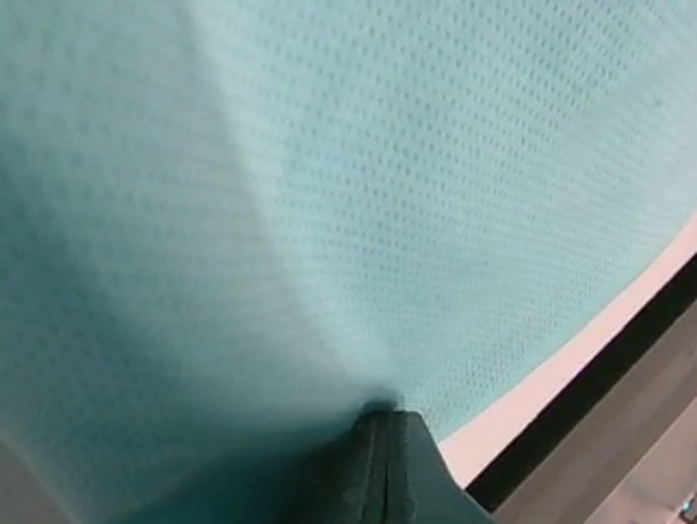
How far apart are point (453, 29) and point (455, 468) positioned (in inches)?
5.17

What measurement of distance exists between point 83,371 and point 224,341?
1.7 centimetres

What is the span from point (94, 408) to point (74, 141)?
3.2 centimetres

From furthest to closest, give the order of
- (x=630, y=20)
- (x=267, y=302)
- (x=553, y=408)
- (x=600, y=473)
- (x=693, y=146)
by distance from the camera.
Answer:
(x=600, y=473), (x=553, y=408), (x=693, y=146), (x=630, y=20), (x=267, y=302)

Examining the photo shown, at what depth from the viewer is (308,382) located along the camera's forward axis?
0.12 m

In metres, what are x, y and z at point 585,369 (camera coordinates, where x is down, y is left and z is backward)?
(0.032, -0.071, -0.249)

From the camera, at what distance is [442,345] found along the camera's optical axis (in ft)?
0.47

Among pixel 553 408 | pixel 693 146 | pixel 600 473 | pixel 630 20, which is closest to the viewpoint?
pixel 630 20

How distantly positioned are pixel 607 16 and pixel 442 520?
75mm

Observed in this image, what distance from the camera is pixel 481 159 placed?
12.0 cm

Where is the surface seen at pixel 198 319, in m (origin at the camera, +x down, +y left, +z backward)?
(0.006, 0.016, -0.092)

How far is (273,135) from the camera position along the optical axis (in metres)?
0.09

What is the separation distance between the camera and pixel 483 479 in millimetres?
237

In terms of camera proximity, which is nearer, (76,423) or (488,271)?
(76,423)

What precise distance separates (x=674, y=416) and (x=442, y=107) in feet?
1.01

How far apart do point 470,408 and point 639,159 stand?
0.06 metres

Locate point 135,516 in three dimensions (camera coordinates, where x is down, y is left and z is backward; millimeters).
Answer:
(33, 28, -107)

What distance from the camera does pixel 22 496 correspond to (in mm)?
101

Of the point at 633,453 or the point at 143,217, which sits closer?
the point at 143,217

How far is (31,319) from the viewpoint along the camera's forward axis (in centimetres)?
7.8

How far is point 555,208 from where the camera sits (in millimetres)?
146

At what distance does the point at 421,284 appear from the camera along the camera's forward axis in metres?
0.13

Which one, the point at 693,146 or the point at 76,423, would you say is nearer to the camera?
the point at 76,423
